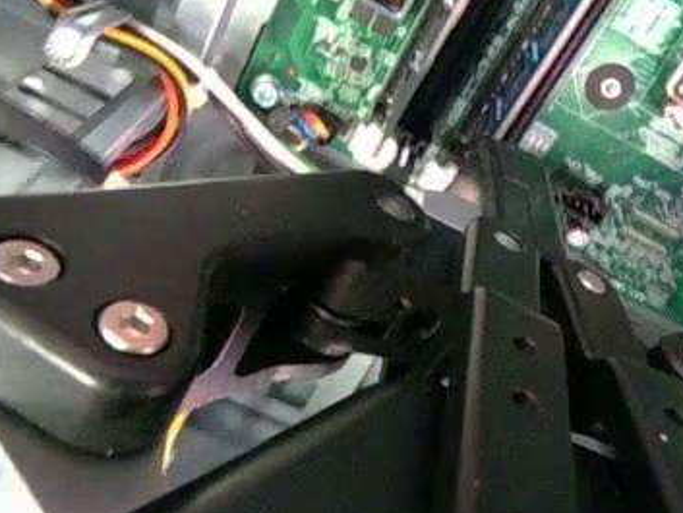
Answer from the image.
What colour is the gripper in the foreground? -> The gripper is black.
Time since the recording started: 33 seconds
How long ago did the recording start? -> 33 seconds ago
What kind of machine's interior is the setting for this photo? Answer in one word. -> Computer
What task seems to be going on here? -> A gripper seems to be working on the parts inside an opened computer, near the memory slots.
Compute the norm of the vector from the surface at (285, 444) to the white latches at (370, 144). -> About 0.12 m.
